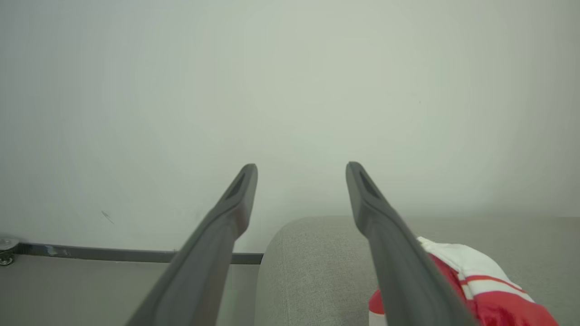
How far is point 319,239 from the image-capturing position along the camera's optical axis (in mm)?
439

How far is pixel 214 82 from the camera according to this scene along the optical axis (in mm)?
554

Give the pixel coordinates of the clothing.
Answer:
(480, 290)

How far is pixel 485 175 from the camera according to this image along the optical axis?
2.319ft

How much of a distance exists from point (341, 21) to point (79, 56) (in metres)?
0.623

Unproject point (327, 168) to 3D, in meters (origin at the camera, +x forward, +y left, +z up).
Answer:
(0.674, -0.109, 0.037)

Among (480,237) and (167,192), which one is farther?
(167,192)

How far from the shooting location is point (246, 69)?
54.3cm

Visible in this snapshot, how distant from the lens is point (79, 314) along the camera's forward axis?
1.948ft

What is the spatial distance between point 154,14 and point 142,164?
1.242ft

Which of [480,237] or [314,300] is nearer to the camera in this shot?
[314,300]

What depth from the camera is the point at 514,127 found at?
24.94 inches

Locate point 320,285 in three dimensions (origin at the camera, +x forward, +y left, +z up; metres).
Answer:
(0.345, -0.045, -0.161)

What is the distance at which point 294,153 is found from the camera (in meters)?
0.649

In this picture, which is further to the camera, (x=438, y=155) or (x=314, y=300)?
(x=438, y=155)

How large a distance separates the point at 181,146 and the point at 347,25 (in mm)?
519

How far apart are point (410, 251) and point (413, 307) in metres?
0.016

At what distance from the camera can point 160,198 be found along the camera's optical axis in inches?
27.16
